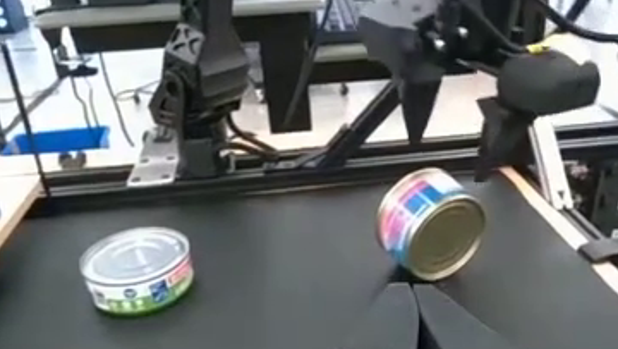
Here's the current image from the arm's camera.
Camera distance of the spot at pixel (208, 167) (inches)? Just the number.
24.7
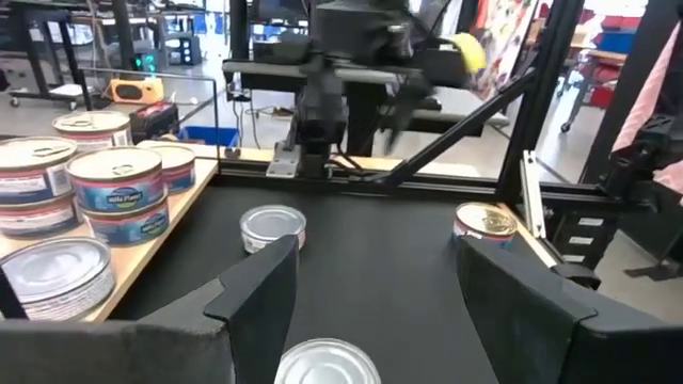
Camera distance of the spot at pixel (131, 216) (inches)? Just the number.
13.9
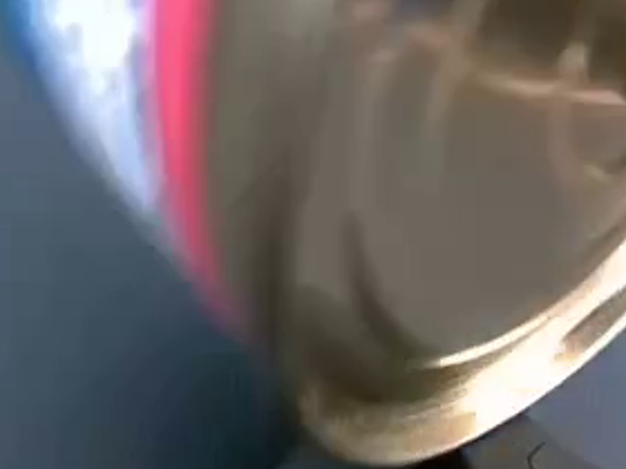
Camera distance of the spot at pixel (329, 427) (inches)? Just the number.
2.9
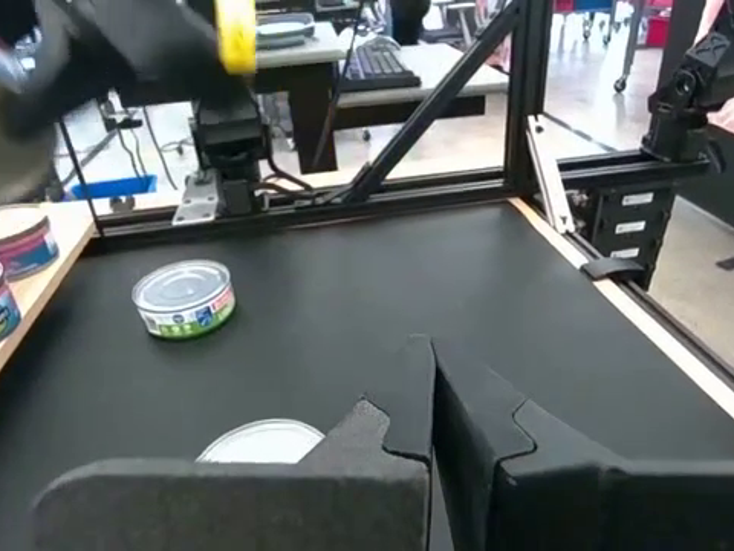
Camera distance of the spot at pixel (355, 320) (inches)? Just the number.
17.6
